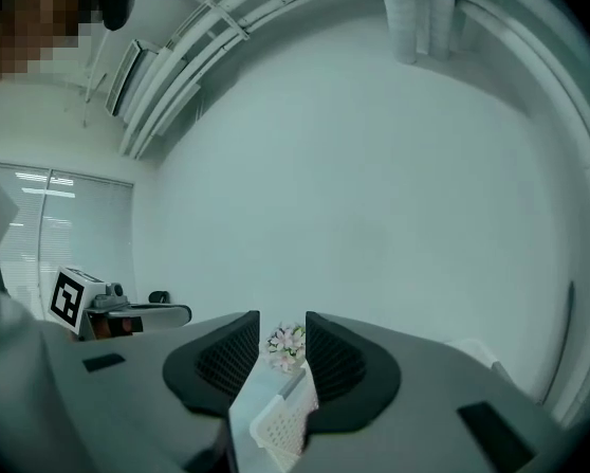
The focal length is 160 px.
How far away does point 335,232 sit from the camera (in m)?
0.63

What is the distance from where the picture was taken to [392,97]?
491 mm

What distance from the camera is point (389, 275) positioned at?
535 millimetres

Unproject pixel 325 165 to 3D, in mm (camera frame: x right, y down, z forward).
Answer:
(131, -300, 642)

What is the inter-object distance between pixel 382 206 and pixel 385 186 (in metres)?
0.08

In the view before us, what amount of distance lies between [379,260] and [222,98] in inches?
63.53

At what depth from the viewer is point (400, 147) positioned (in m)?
0.50

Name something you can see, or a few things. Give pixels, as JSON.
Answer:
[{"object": "basket", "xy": [284, 426]}]

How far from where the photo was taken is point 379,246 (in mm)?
553

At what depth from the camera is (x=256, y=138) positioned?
0.82 metres

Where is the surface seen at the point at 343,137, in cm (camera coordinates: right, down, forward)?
(21.0, -41.9, 60.2)

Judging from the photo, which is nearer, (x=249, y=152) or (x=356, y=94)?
(x=356, y=94)

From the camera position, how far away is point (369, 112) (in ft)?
1.78

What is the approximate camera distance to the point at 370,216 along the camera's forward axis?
22.28 inches

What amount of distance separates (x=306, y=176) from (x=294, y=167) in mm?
79

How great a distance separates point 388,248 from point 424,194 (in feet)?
0.76
